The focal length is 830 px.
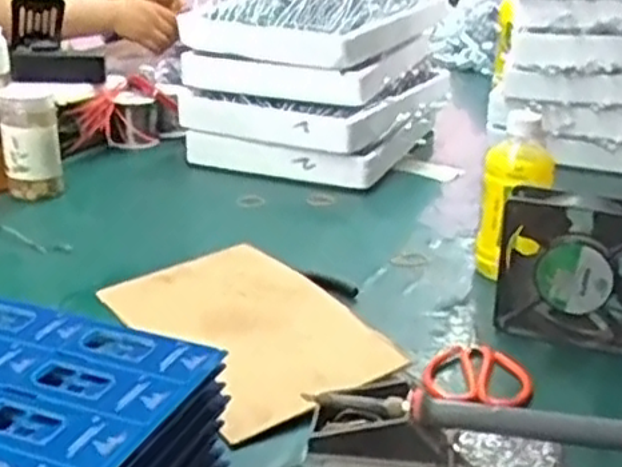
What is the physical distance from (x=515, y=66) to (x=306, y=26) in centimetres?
28.3

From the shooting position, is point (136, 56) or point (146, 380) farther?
point (136, 56)

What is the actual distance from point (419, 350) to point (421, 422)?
0.559ft

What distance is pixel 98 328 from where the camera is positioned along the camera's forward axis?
539 mm

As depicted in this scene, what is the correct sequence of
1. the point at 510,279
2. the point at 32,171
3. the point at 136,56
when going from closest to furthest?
the point at 510,279
the point at 32,171
the point at 136,56

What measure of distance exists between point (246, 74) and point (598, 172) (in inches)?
19.31

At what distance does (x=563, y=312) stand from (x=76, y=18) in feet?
3.880

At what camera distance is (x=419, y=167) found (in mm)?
1152

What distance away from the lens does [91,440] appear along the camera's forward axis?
17.11 inches

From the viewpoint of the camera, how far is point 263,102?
42.05 inches

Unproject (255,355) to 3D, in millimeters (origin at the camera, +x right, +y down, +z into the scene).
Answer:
(-42, 94, 649)

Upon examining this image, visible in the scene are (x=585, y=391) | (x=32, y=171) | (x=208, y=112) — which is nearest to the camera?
(x=585, y=391)

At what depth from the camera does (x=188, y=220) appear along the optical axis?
3.728ft

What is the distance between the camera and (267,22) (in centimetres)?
109.7

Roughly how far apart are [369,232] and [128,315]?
15.08 inches

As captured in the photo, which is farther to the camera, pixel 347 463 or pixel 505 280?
pixel 505 280

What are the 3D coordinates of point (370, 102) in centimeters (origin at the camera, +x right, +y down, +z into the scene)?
(7.4, -16.3, 102.9)

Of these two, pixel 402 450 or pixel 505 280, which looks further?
pixel 505 280

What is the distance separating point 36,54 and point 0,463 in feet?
2.696

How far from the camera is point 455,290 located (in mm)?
780

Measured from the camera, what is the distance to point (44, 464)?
0.418 meters

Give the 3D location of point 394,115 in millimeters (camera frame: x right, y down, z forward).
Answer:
(106, -151, 1056)

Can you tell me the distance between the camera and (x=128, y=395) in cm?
46.9
